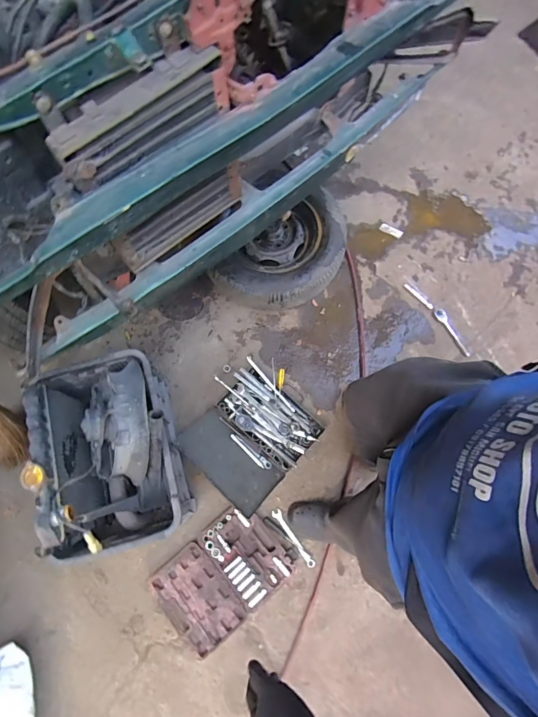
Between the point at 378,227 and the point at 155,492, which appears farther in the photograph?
the point at 378,227

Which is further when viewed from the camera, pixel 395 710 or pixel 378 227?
pixel 378 227

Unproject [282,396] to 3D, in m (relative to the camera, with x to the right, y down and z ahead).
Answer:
(0.038, 0.132, 1.360)

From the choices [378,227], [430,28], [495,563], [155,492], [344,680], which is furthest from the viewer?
[378,227]

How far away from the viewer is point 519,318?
153.0cm

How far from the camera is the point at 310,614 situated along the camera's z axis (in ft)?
4.069

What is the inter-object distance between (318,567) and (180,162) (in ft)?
4.030

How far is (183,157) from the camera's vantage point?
1.964 ft

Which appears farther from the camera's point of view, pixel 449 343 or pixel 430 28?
pixel 449 343

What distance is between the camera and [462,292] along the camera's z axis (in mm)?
1567

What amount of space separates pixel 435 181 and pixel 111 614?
206.4cm

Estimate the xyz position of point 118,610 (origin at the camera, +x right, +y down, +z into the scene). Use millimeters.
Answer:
(-489, 808, 1204)

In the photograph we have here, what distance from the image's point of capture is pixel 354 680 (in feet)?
3.906

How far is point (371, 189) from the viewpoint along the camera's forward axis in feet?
5.594

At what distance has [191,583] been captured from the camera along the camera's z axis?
4.031 feet

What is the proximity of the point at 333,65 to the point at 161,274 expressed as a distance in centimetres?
50.6

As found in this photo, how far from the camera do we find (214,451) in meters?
1.263

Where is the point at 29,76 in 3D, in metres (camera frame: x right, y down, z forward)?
(-0.306, -0.358, 0.457)

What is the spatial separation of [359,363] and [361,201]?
726mm

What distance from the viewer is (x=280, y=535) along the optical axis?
1285 mm

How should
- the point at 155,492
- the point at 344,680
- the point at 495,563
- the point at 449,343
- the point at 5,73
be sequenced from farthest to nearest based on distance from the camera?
the point at 449,343, the point at 344,680, the point at 155,492, the point at 5,73, the point at 495,563

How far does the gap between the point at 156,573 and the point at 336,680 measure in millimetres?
627

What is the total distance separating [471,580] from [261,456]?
1.044 metres
